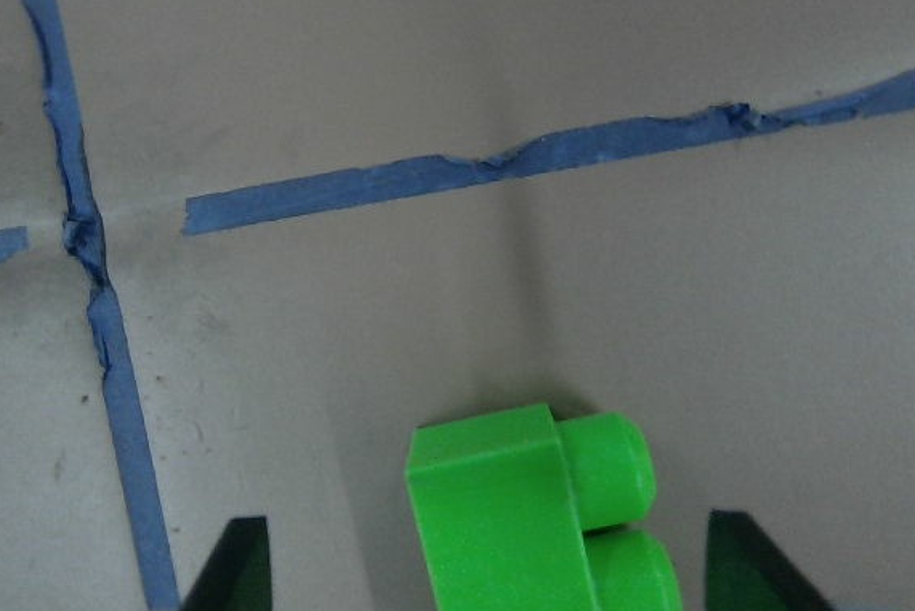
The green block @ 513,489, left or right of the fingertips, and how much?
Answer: From here, 8 mm to the right.
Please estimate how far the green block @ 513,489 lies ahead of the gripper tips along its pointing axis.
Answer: Around 14 mm forward.
